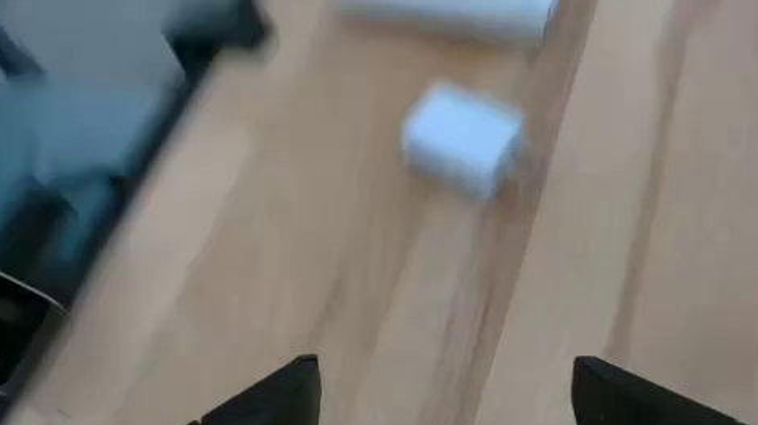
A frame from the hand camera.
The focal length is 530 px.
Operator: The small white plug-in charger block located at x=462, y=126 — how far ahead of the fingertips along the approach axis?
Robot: 0.140 m.
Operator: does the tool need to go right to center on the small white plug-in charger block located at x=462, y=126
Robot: Yes.
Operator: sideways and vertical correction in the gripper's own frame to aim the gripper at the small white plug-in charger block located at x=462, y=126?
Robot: 0.019 m right and 0.042 m up.
